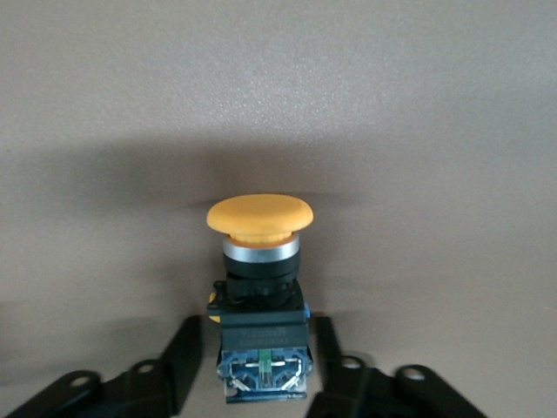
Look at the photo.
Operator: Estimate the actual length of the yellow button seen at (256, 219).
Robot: 4.0 centimetres
